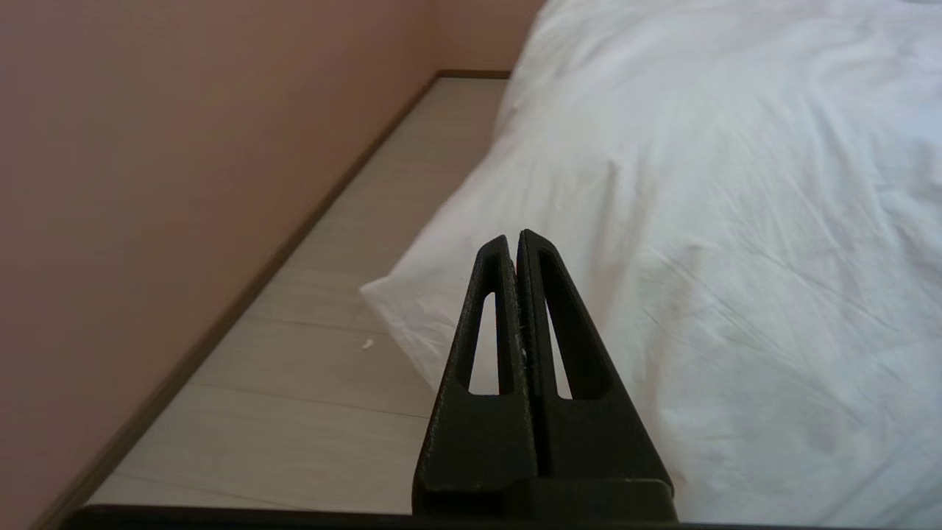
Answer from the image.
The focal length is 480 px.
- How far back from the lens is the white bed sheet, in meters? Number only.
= 0.408
